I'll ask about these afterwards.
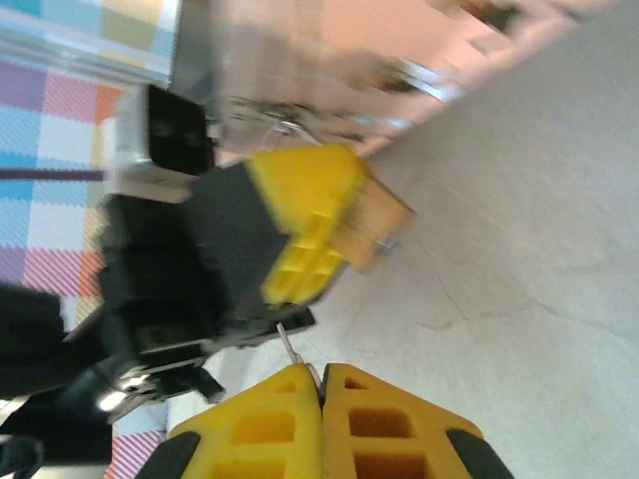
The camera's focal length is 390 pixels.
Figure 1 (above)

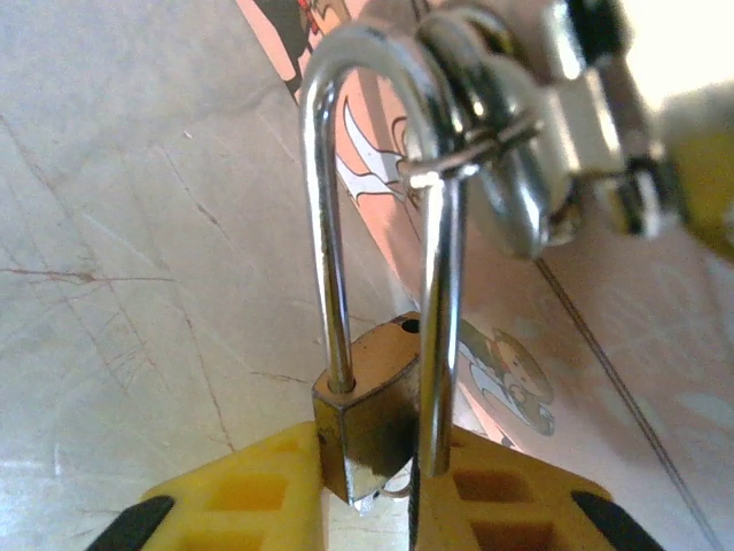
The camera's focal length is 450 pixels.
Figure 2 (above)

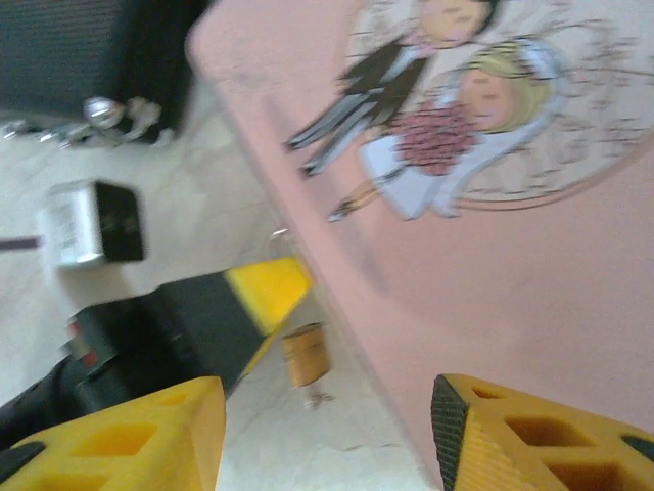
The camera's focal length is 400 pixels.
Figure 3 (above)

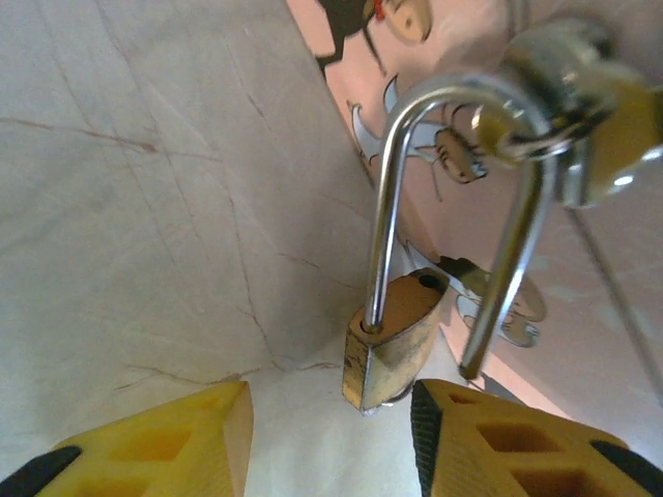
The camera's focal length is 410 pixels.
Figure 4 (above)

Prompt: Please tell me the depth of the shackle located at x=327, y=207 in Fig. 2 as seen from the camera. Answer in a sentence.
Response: In camera coordinates, the shackle located at x=327, y=207 in Fig. 2 has a depth of 65 mm.

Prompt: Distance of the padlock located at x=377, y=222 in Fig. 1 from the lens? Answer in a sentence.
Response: The padlock located at x=377, y=222 in Fig. 1 appears at a camera distance of 138 mm.

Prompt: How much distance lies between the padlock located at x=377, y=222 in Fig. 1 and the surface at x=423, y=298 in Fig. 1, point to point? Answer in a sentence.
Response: The 3D distance between the padlock located at x=377, y=222 in Fig. 1 and the surface at x=423, y=298 in Fig. 1 comes to 88 mm.

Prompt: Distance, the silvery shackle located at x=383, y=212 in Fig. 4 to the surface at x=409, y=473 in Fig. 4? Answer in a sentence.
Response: The Euclidean distance from the silvery shackle located at x=383, y=212 in Fig. 4 to the surface at x=409, y=473 in Fig. 4 measures 102 mm.

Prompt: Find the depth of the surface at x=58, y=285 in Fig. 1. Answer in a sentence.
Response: The z-distance from the camera to the surface at x=58, y=285 in Fig. 1 is 723 mm.

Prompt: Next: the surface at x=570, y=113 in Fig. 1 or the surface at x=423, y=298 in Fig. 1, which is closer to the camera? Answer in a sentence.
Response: Comparing how far the surface at x=570, y=113 in Fig. 1 and the surface at x=423, y=298 in Fig. 1 are from the camera, the nearer is the surface at x=570, y=113 in Fig. 1.

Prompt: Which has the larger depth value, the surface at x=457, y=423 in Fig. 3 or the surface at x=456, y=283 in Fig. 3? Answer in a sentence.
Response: Comparing how far the surface at x=457, y=423 in Fig. 3 and the surface at x=456, y=283 in Fig. 3 are from the camera, the farther is the surface at x=456, y=283 in Fig. 3.

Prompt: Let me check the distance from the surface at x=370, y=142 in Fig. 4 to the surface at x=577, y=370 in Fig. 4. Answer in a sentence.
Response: A straight line from the surface at x=370, y=142 in Fig. 4 to the surface at x=577, y=370 in Fig. 4 would be 63 mm long.

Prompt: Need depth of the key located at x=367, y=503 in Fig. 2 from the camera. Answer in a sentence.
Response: The key located at x=367, y=503 in Fig. 2 sits 87 mm from the camera.

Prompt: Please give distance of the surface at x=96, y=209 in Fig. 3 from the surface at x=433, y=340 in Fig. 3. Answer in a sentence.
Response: Taking depth into account, the surface at x=96, y=209 in Fig. 3 and the surface at x=433, y=340 in Fig. 3 are 163 mm apart.

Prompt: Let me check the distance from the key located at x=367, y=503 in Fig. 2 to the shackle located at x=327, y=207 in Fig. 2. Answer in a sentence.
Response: The vector from the key located at x=367, y=503 in Fig. 2 to the shackle located at x=327, y=207 in Fig. 2 has a length of 58 mm.

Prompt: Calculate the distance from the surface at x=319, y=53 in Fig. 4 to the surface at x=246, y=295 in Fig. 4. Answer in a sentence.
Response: The surface at x=319, y=53 in Fig. 4 and the surface at x=246, y=295 in Fig. 4 sit about 55 mm from each other.

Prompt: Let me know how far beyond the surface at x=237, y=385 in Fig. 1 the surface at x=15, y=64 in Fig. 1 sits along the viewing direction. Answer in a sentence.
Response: The front-to-back separation from the surface at x=237, y=385 in Fig. 1 back to the surface at x=15, y=64 in Fig. 1 is 305 mm.

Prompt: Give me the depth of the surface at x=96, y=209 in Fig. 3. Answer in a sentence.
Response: The surface at x=96, y=209 in Fig. 3 appears at a camera distance of 190 mm.

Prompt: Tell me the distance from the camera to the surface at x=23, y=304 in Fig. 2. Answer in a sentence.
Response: From where the picture was taken, the surface at x=23, y=304 in Fig. 2 is about 76 mm away.

